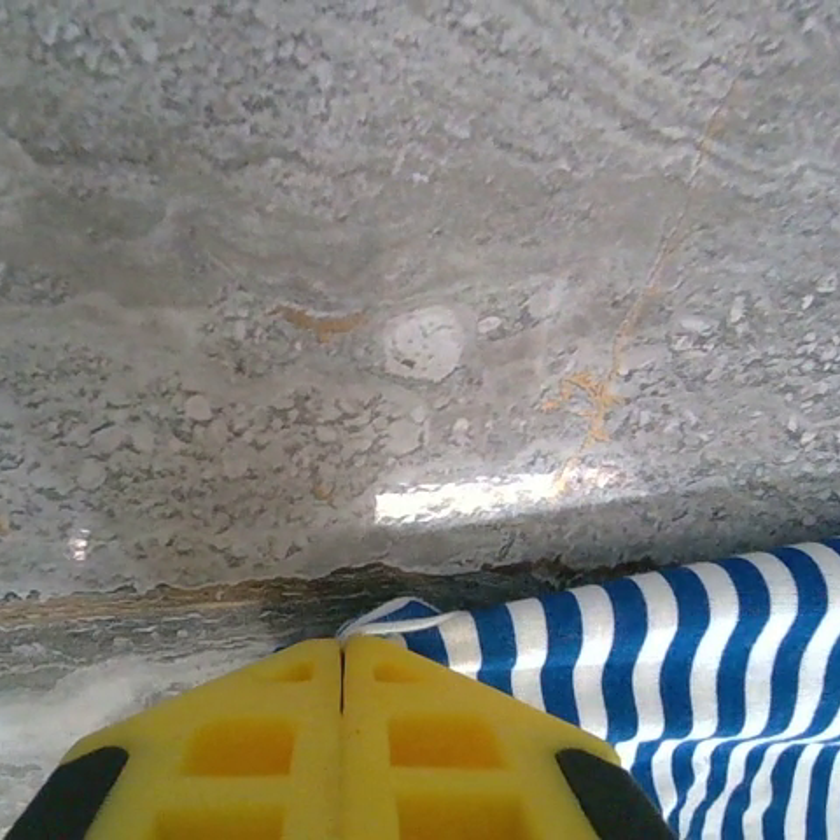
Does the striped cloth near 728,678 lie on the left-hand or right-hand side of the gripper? right
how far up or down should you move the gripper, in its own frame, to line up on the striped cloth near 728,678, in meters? 0.010 metres down
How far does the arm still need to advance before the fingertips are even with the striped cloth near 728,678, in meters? 0.010 metres
